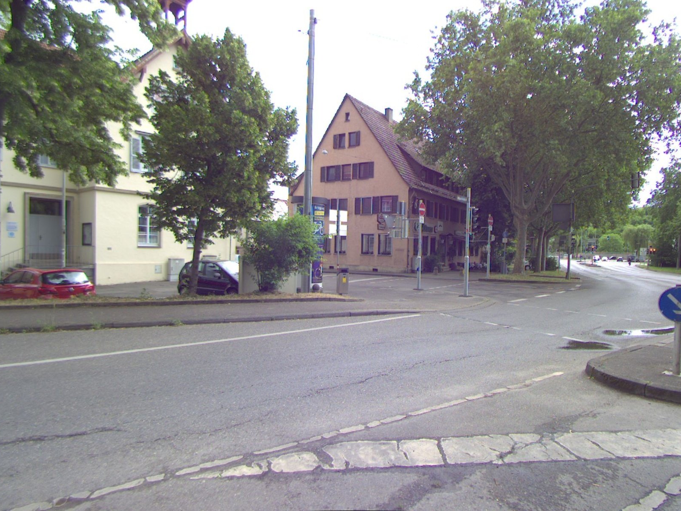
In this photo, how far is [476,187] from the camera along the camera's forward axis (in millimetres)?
36580

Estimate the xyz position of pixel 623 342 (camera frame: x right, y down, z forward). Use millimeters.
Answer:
(5244, 1538, 7505)

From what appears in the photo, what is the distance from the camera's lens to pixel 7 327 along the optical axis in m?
7.41

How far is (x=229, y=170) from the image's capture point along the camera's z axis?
33.1 feet

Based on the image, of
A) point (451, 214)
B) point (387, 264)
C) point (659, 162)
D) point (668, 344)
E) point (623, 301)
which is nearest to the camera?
point (668, 344)

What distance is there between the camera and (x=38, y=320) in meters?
7.63

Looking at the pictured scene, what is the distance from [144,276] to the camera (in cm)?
2278

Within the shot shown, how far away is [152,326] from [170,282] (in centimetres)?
1475

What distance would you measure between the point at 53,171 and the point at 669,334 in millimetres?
25775

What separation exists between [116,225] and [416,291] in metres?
15.4

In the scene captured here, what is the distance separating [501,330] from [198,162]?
29.5 feet

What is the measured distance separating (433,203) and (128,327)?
104 feet

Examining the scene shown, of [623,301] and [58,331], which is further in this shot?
[623,301]

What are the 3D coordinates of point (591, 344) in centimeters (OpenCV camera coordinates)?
(443, 151, 719)

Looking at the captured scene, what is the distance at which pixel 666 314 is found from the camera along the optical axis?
4972mm

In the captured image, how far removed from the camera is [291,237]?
1219 centimetres

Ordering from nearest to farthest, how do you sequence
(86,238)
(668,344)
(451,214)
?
(668,344) → (86,238) → (451,214)

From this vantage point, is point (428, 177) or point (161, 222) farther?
point (428, 177)

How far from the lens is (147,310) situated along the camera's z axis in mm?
8976

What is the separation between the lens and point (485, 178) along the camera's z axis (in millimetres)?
35605

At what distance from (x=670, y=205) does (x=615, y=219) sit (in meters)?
29.8

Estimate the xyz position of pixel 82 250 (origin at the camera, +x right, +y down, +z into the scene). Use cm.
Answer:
(-1318, -23, 2211)
